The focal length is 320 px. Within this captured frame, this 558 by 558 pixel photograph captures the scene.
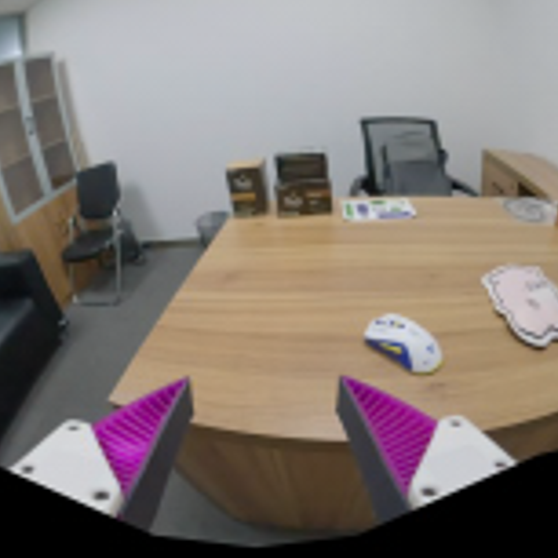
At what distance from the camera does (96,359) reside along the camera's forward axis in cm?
152.4

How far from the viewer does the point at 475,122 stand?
1.611 meters

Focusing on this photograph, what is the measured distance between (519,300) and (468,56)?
188.9 centimetres

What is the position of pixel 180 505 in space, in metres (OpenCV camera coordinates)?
(-0.327, 0.815, 0.877)

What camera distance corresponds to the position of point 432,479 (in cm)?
6.8

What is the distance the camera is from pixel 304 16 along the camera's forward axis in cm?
143.7

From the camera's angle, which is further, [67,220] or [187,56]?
[67,220]

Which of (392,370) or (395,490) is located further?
(392,370)

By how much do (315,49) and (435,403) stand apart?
1959 millimetres

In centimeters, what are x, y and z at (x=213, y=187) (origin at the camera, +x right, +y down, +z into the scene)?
(-46.3, -64.8, 217.9)

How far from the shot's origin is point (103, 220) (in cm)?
222.3

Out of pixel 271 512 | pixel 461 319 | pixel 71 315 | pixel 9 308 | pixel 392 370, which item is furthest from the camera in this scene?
pixel 71 315

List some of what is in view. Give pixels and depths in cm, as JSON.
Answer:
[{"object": "white mouse", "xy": [403, 341], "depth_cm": 41.0}, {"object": "wooden table", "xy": [249, 308], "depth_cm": 55.8}]

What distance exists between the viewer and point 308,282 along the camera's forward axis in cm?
60.0

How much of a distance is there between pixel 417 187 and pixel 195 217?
5.313 ft

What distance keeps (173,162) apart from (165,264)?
77.0cm

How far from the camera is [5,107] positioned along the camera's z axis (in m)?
1.221

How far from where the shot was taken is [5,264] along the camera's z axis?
1247 millimetres
